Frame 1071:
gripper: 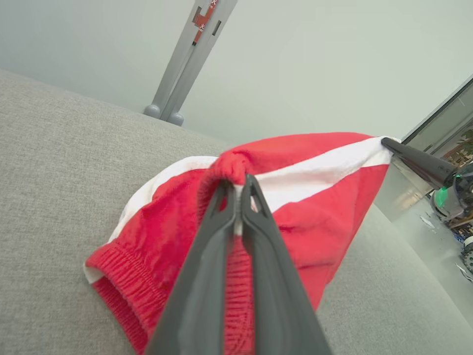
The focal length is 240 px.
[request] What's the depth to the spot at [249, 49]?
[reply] Roughly 59.9 centimeters.
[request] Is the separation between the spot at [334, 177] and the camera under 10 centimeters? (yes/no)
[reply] No.
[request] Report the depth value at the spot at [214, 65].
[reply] Roughly 60.4 centimeters.
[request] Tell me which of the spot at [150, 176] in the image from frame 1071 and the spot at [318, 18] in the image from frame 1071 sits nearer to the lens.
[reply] The spot at [150, 176] in the image from frame 1071.
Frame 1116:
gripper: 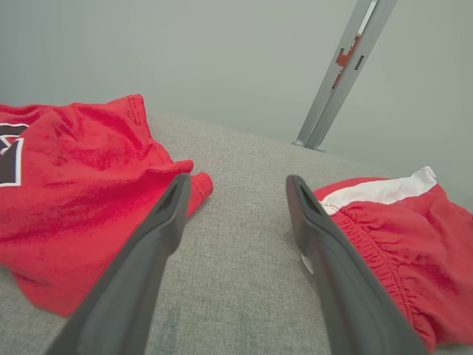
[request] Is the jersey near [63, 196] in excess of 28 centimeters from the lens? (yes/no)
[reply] No.
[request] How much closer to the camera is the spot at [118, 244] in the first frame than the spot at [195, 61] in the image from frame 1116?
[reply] 43.3 centimeters.
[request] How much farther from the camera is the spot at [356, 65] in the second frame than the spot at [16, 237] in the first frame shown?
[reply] 43.5 centimeters.
